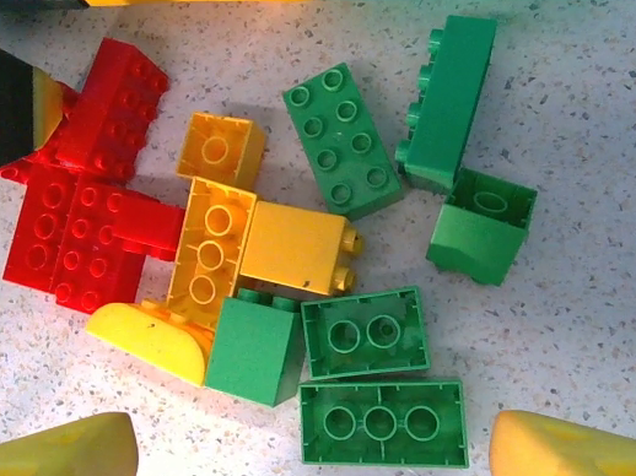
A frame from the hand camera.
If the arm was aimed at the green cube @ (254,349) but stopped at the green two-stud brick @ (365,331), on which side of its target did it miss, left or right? right
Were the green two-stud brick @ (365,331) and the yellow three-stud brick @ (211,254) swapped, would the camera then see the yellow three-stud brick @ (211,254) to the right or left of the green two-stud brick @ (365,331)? right
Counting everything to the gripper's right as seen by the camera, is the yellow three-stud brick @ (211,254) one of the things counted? no
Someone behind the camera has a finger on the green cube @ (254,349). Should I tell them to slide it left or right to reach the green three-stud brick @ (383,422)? right
